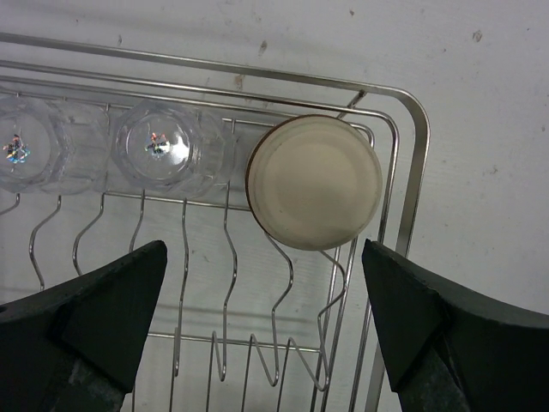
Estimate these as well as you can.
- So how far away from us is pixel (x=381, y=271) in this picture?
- 12.7 cm
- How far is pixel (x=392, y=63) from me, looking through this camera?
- 25.5 cm
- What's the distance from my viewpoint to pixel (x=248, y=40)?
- 25.0 cm
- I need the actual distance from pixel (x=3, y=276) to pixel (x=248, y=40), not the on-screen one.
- 27.9 cm
